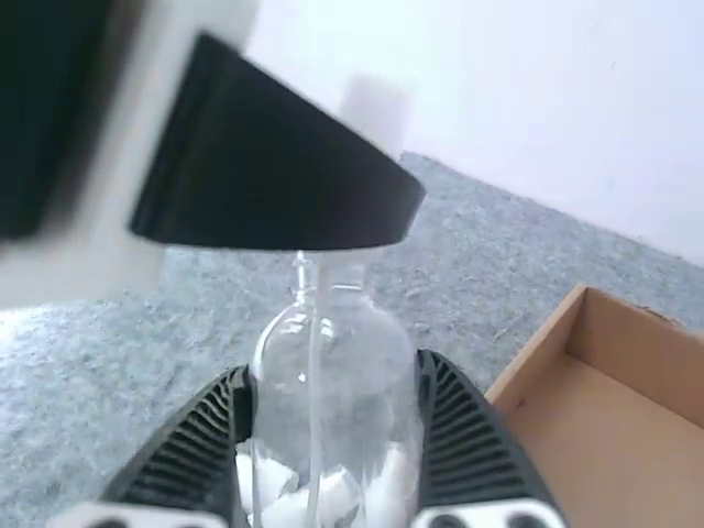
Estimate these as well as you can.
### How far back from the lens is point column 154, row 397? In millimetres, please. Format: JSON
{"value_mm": 283}

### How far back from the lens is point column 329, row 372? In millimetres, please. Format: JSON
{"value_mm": 117}

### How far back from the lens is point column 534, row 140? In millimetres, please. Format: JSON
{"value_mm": 469}

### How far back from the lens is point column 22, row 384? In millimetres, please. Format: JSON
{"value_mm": 286}

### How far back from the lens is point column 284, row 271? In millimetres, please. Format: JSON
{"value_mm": 379}

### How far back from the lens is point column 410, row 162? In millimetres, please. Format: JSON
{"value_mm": 545}

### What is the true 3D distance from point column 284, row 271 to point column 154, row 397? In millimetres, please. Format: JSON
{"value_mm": 133}

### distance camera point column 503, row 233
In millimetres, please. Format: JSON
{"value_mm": 447}

